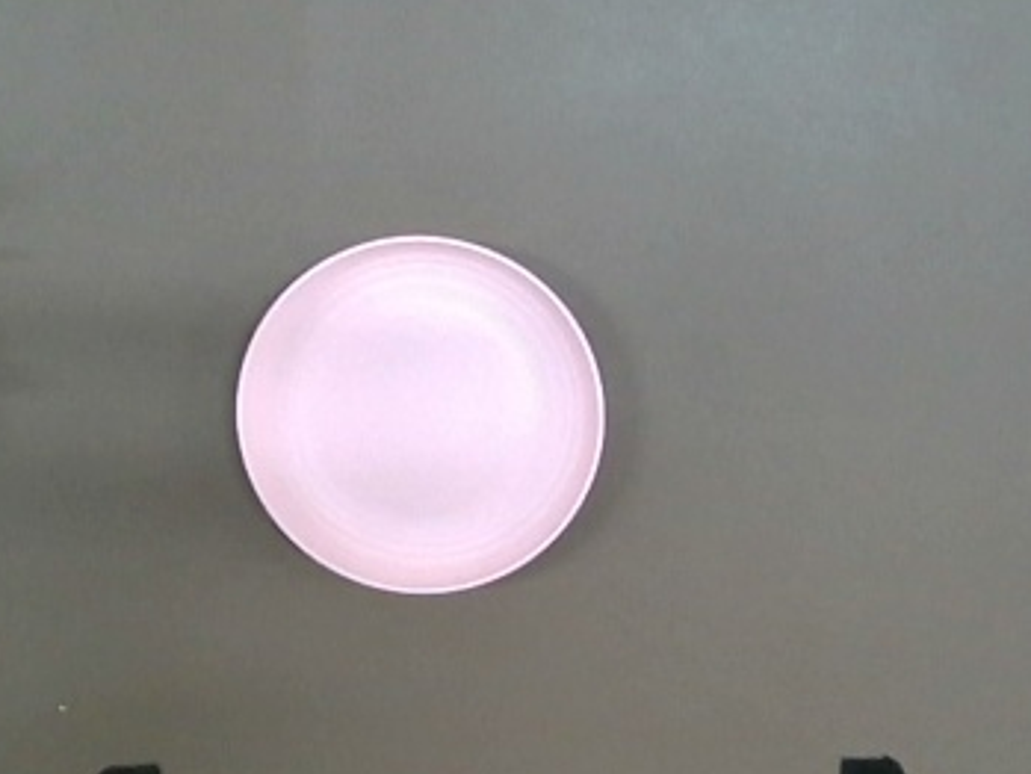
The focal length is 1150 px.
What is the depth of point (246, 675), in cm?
66.5
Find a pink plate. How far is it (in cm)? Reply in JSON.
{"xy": [420, 412], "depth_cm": 63.4}
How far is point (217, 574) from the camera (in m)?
0.654
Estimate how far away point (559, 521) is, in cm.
63.4
